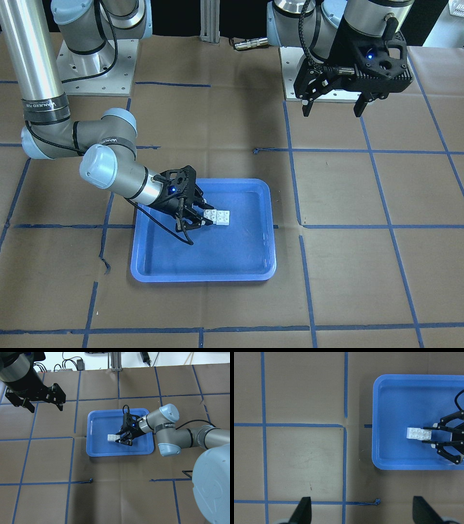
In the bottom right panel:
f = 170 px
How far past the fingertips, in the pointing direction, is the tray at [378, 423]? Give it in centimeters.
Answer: 34.2 centimeters
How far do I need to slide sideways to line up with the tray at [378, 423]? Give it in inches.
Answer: 2.7 inches to the right
